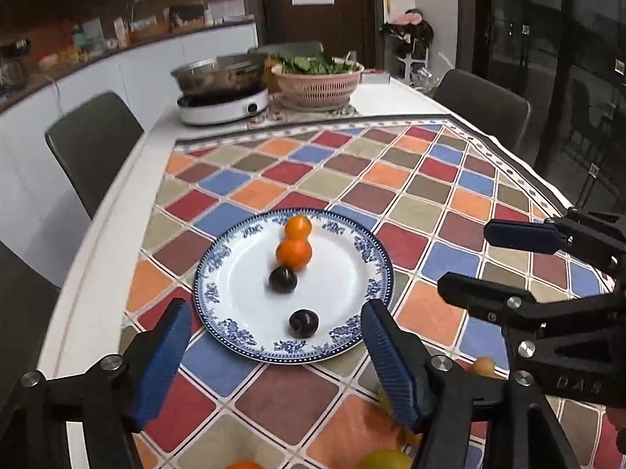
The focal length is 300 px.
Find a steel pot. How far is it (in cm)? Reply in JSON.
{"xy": [220, 77], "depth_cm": 64.9}
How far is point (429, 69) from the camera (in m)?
1.782
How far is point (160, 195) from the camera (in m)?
0.499
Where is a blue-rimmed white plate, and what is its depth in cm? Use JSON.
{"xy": [344, 285], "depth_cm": 31.7}
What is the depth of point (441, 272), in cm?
31.4
